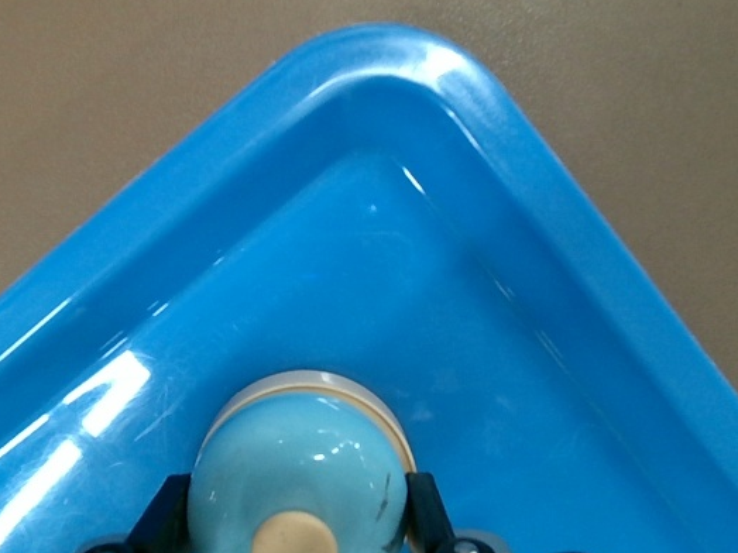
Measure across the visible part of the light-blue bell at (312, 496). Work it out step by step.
True span: about 5.5 cm
Edge pixels: (191, 483), (407, 507)
Apparent span = sqrt((407 - 191)^2 + (507 - 483)^2) = 217 px
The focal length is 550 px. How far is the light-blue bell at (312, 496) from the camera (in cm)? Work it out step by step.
Depth = focal length * true span / apparent span = 550 * 5.5 / 217 = 13.9 cm
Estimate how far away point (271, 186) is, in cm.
14.4
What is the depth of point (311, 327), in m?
0.162
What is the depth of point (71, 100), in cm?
15.8
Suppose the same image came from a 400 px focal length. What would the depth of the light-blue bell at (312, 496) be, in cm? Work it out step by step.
Depth = focal length * true span / apparent span = 400 * 5.5 / 217 = 10.1 cm
